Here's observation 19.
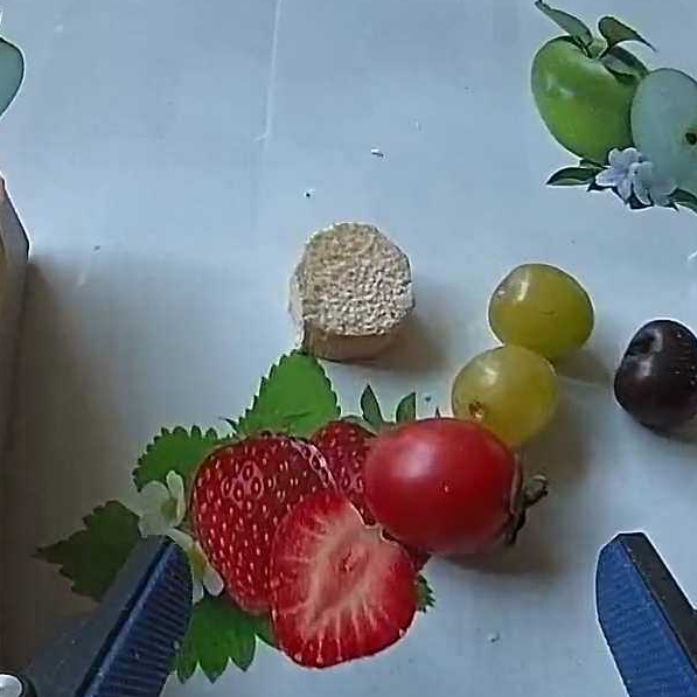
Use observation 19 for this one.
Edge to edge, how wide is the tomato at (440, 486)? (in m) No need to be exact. 0.03
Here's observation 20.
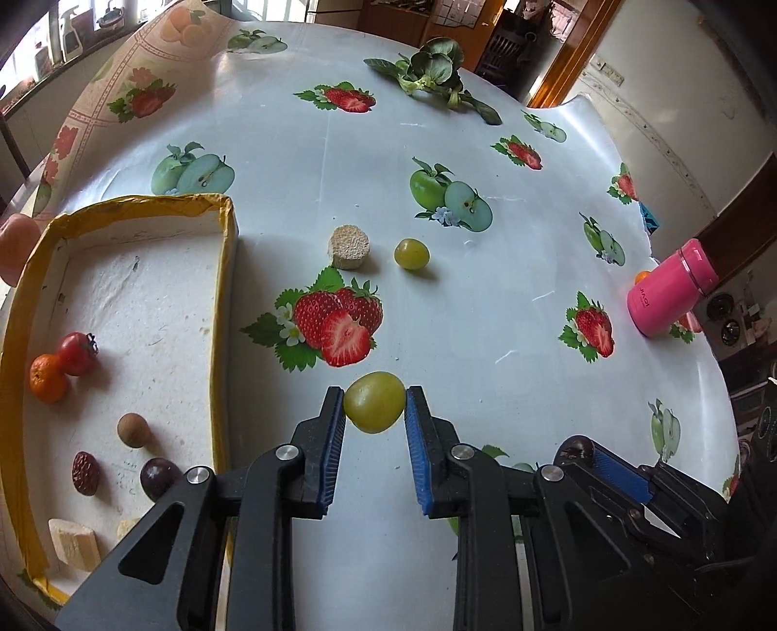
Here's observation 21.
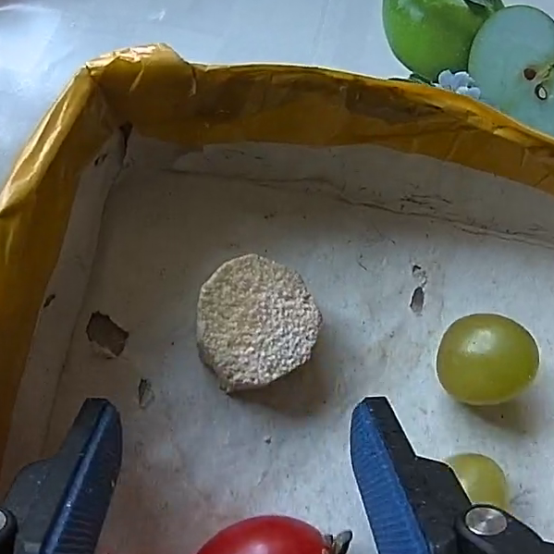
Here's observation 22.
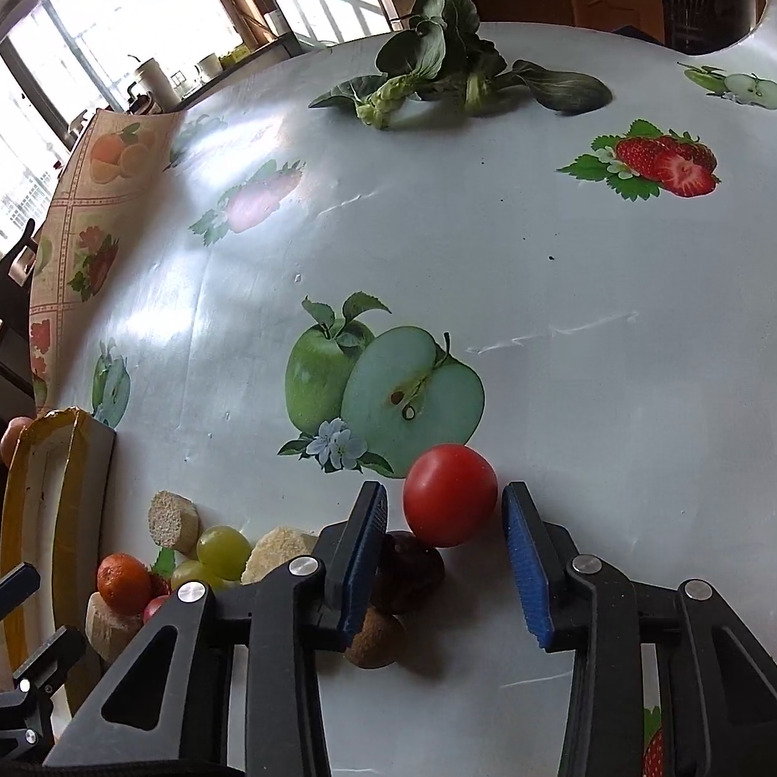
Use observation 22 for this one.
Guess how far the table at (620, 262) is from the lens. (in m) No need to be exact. 0.14
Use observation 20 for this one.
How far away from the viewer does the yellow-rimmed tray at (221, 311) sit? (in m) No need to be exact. 0.15
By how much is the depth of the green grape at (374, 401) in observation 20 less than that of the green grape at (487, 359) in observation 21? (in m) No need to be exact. 0.02
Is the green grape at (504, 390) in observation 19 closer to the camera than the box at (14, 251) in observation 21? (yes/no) no
